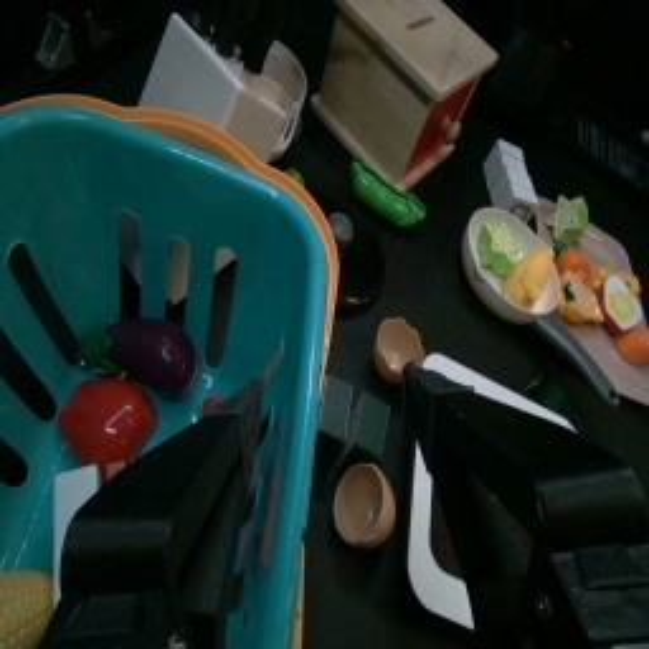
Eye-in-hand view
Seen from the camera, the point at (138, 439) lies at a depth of 25.9 centimeters.
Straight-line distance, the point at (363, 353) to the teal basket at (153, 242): 19.3 centimeters.
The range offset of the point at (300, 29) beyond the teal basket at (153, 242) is 33.4 centimeters.
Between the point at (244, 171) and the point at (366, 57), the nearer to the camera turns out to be the point at (244, 171).
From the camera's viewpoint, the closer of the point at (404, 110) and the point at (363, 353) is the point at (363, 353).
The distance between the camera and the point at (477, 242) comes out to 47.0 centimeters.
